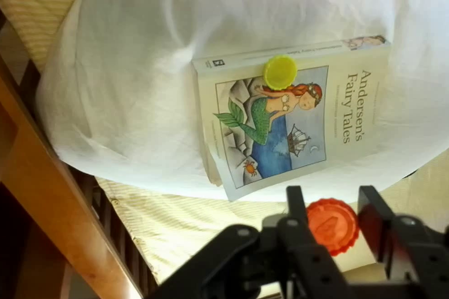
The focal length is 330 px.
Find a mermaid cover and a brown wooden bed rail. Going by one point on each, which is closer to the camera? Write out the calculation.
Mermaid cover: at (294, 120), depth ≈ 33.7 cm
Brown wooden bed rail: at (48, 195), depth ≈ 43.0 cm
Compare the depths: 33.7 < 43.0
Closer: mermaid cover
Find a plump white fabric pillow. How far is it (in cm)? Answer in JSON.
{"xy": [116, 113], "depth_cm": 30.8}
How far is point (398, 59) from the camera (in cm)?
37.2
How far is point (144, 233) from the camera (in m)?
0.68
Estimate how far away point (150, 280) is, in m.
0.80
